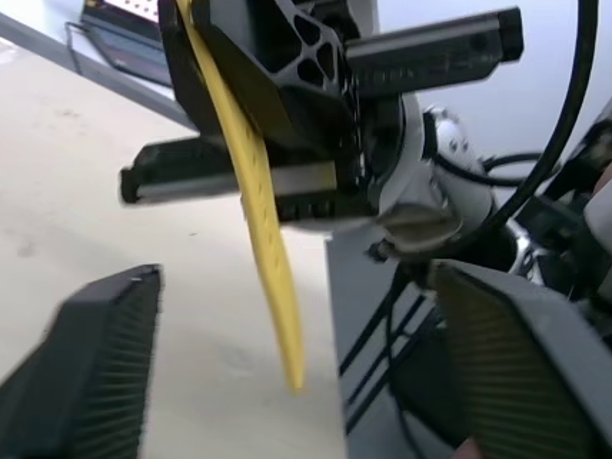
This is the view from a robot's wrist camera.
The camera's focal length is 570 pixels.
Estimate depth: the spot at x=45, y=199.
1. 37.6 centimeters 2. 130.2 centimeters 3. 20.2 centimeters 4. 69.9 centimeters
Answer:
1
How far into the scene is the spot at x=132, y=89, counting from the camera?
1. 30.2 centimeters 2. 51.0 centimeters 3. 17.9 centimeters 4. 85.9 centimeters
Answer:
4
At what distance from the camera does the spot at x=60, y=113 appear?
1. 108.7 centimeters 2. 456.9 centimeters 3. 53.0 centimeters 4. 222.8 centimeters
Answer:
3
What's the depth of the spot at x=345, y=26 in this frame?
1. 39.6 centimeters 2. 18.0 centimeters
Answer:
2
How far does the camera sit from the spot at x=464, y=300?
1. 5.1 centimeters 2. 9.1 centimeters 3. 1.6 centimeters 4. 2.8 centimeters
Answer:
2
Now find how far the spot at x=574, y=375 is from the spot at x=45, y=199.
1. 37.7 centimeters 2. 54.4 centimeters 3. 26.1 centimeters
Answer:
1
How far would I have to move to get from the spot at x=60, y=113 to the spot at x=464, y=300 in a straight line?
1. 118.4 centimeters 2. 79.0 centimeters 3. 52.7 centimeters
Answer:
3
